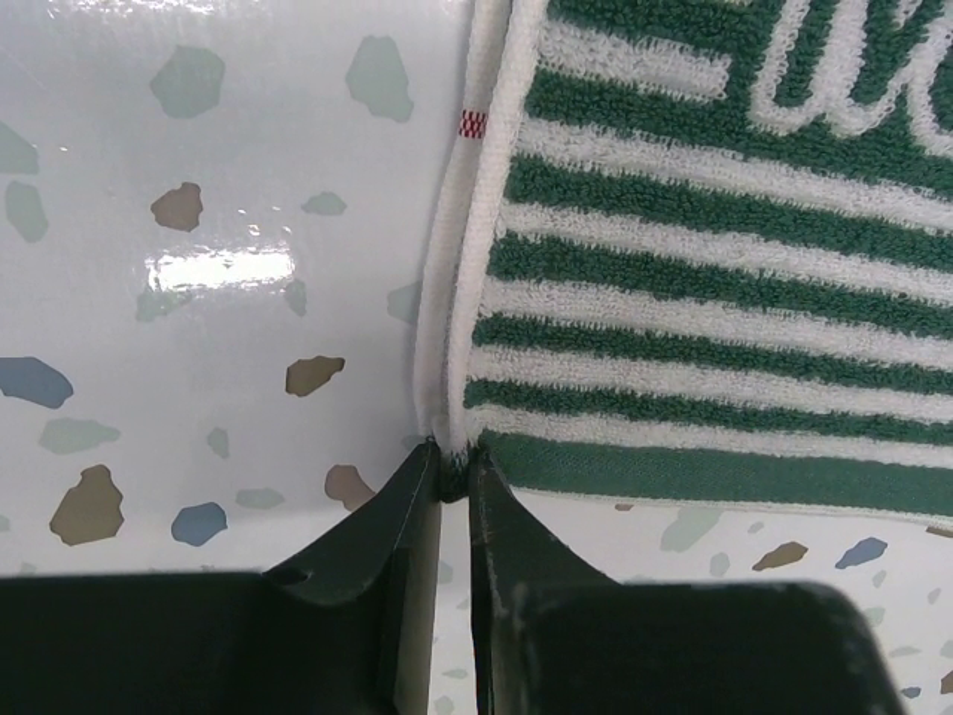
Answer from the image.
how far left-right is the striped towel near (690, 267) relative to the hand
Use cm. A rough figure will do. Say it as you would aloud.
Right six centimetres
